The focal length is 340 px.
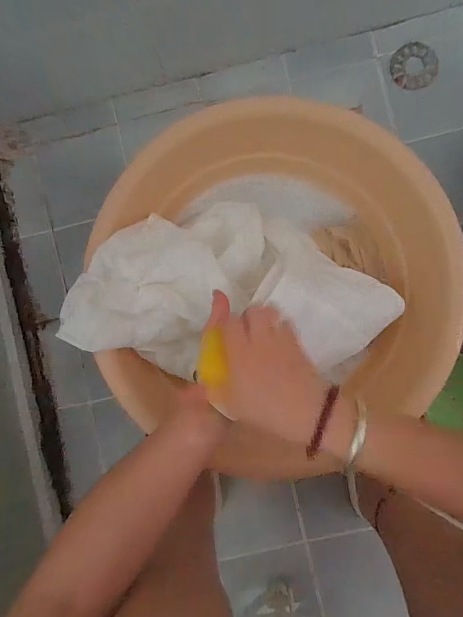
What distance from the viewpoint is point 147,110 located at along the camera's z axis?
1.936 feet

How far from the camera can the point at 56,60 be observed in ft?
1.667

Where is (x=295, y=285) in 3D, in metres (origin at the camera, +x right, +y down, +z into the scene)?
(0.074, -0.027, 0.388)

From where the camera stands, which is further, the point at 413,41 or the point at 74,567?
the point at 413,41

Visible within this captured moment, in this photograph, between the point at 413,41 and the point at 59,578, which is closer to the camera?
the point at 59,578

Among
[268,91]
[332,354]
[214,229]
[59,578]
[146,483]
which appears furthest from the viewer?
[268,91]

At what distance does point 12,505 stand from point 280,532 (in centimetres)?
41.0

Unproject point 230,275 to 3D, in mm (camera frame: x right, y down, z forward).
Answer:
(-1, -44, 442)

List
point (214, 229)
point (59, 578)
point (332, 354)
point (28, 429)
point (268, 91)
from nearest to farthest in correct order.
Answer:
1. point (59, 578)
2. point (332, 354)
3. point (214, 229)
4. point (28, 429)
5. point (268, 91)

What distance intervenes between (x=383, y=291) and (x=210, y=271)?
0.219 meters

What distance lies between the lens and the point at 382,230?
18.75 inches

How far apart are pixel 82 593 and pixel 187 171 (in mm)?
443

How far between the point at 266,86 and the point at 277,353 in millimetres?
528

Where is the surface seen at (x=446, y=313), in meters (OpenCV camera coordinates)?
(0.259, 0.006, 0.407)

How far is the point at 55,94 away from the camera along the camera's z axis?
1.747 ft

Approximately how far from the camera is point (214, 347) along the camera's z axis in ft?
1.005

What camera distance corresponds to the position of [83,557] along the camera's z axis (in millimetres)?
244

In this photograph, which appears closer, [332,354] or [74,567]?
[74,567]

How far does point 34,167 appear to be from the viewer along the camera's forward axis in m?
0.569

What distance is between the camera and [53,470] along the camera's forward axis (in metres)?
0.558

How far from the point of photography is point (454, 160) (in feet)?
1.887

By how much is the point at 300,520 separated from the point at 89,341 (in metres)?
0.449

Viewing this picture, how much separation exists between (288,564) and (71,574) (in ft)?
1.453
